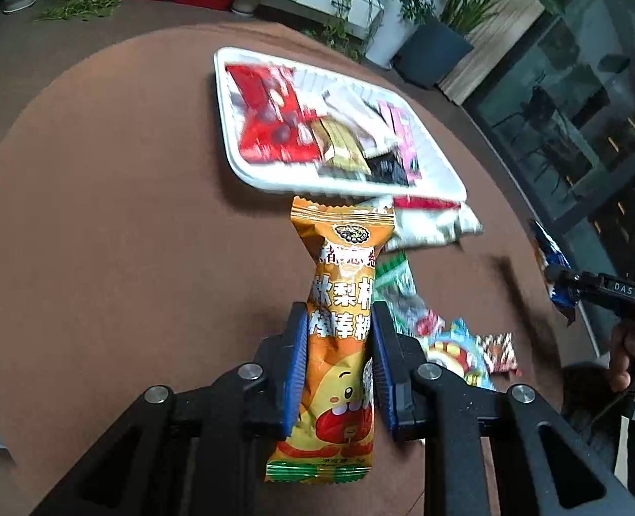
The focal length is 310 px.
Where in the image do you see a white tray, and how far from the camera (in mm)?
(247, 172), 211 mm

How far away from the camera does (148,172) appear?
227mm

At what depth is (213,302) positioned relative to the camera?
20.6 cm

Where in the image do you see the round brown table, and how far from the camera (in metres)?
(111,222), 0.193 metres

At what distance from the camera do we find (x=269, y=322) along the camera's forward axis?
0.218 metres

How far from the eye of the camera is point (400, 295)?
241 mm

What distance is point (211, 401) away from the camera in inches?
2.72

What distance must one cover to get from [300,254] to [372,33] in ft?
6.925

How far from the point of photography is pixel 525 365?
1.003 feet

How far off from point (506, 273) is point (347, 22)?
6.304ft

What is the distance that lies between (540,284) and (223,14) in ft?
6.658

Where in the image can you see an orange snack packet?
(343, 292)

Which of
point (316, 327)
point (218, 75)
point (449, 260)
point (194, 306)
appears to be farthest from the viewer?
point (449, 260)

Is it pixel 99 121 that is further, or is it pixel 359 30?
pixel 359 30

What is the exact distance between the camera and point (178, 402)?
0.238 ft

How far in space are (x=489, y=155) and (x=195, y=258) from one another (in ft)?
8.317

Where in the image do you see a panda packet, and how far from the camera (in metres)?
(455, 354), 0.218 metres

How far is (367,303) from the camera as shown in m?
0.113

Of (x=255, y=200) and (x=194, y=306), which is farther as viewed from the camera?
(x=255, y=200)

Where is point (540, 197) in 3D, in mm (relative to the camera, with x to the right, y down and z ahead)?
(1868, -478, 2111)

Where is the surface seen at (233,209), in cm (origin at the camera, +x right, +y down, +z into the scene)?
(-7.0, -3.9, 25.0)

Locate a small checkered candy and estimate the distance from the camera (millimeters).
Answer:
(500, 351), 266 millimeters
